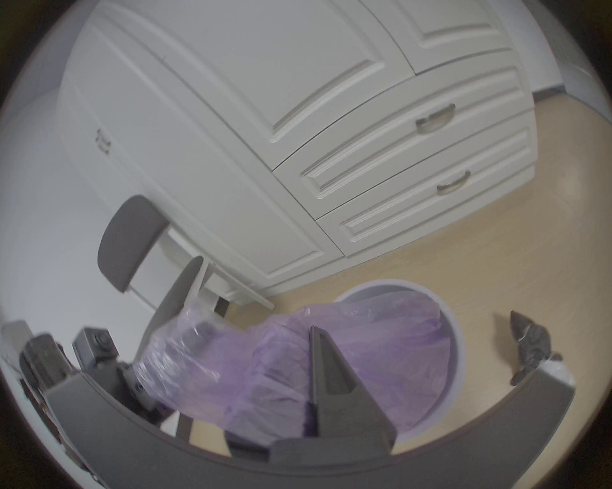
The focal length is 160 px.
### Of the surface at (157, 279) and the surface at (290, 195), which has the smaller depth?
surface at (290, 195)

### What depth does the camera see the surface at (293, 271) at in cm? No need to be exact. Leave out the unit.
66

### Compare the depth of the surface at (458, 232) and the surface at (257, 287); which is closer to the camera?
surface at (458, 232)

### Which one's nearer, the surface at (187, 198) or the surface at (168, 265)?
surface at (187, 198)

